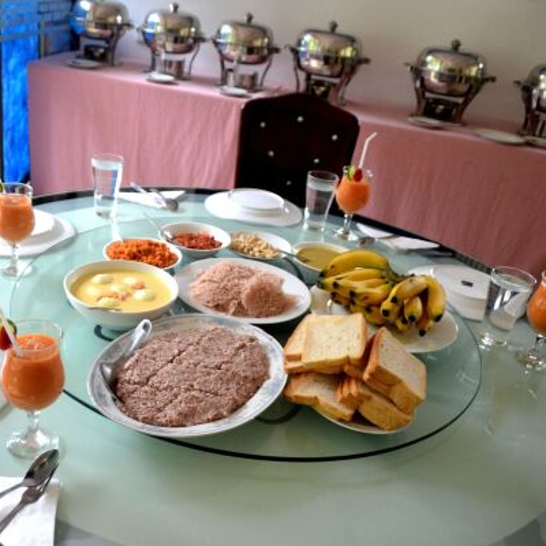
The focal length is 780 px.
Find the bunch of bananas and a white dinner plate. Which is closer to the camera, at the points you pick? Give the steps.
Bunch of bananas: at (382, 291), depth: about 136.7 cm
White dinner plate: at (204, 429), depth: about 106.1 cm
Compare the depths: 106.1 < 136.7
Closer to the camera: white dinner plate
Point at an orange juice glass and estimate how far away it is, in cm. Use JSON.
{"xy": [33, 382], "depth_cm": 102.5}
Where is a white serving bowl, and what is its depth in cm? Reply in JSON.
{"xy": [119, 315], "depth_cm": 126.7}
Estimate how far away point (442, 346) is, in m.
1.319
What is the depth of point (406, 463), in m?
1.122
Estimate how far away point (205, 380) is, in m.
1.145
